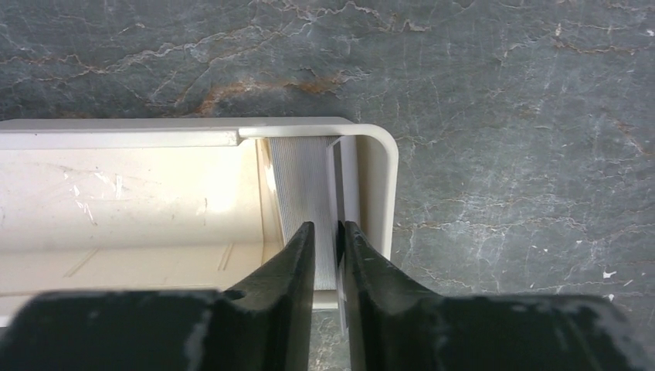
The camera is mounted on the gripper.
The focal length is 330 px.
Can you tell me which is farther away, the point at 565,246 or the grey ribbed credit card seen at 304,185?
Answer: the point at 565,246
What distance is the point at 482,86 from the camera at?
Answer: 0.203 metres
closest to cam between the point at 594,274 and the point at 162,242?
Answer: the point at 162,242
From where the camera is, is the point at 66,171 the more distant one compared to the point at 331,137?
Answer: yes
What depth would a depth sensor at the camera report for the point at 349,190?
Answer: 0.158 metres
